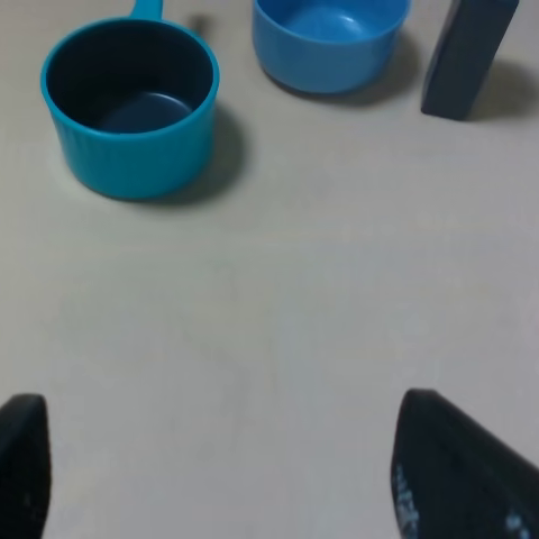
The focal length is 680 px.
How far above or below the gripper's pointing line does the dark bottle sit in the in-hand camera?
up by 3.3 cm

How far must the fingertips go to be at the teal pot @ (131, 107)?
40.0 cm

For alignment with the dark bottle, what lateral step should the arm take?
right by 17.1 cm

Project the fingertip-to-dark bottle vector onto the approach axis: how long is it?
35.2 cm

